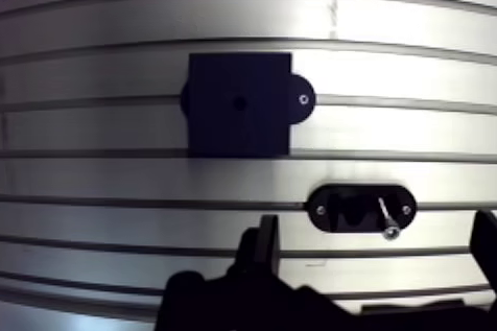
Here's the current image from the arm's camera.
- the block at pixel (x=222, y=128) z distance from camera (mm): 284
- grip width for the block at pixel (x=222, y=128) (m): 0.07
